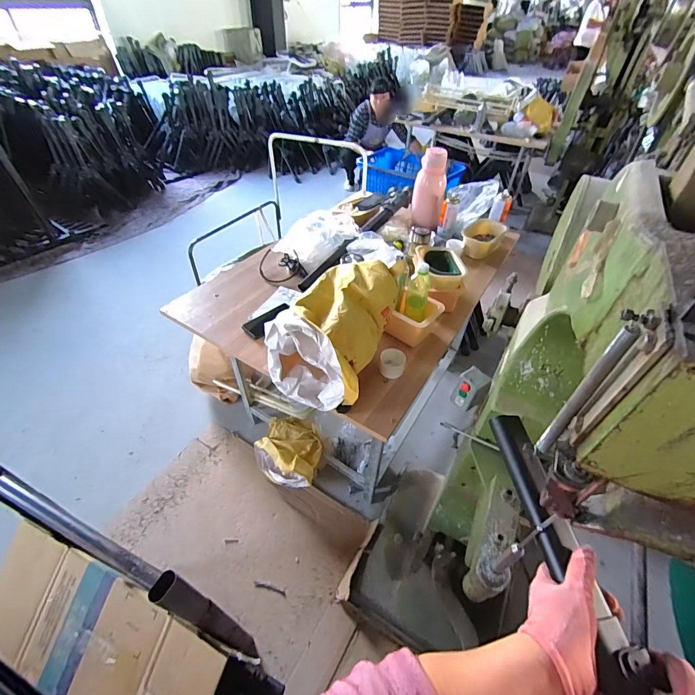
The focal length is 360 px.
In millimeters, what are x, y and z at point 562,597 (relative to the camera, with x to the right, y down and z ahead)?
(214, 249, 355)

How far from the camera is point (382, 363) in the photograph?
93.3cm

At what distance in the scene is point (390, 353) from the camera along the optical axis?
92.9 cm

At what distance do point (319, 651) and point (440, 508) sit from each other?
605 millimetres

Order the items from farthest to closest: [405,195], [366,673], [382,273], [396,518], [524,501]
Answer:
[405,195] > [396,518] > [382,273] > [524,501] > [366,673]

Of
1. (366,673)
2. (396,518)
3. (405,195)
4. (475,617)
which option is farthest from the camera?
(405,195)

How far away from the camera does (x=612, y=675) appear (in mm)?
336

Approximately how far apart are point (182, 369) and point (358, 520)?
136.5cm

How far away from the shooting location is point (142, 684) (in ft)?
2.36

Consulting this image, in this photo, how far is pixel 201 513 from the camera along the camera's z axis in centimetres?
137.9

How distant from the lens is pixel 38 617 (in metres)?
0.80

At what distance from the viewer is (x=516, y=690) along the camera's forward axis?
305 mm

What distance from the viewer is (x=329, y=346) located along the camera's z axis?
714 mm

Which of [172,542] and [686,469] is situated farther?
[172,542]

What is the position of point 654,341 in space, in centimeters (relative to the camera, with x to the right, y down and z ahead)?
(17.8, -0.4, 20.7)

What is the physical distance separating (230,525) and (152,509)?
1.053 feet

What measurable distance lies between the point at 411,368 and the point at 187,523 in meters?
1.08

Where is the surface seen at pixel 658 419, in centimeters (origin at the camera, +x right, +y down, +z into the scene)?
(18.4, 4.3, 21.1)

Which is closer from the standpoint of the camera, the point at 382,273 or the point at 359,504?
the point at 382,273

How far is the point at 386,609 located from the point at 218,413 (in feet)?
3.58

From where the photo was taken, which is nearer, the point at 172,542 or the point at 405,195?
the point at 172,542

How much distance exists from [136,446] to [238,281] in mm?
992

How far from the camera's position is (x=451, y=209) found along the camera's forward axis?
139.5cm
